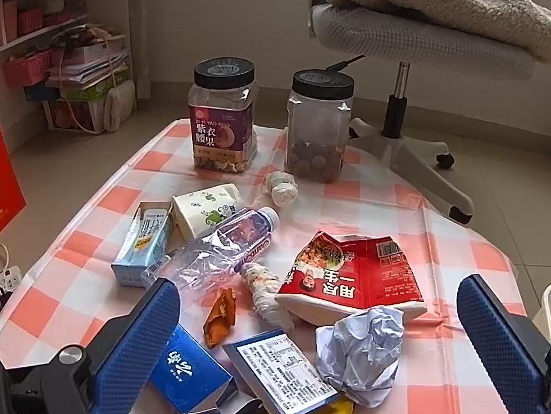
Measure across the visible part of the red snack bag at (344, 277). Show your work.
Actual size ≈ 13.2 cm
Edge pixels: (285, 280), (413, 274)
Apparent size = sqrt((413 - 285)^2 + (280 - 274)^2) = 128 px
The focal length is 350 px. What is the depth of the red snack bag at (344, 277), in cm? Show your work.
Depth = focal length * actual size / apparent size = 350 * 13.2 / 128 = 36.1 cm
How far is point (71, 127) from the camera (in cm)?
115.4
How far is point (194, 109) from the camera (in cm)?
49.0
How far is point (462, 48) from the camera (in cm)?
54.9
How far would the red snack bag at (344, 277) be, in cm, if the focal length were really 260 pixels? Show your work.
Depth = focal length * actual size / apparent size = 260 * 13.2 / 128 = 26.8 cm
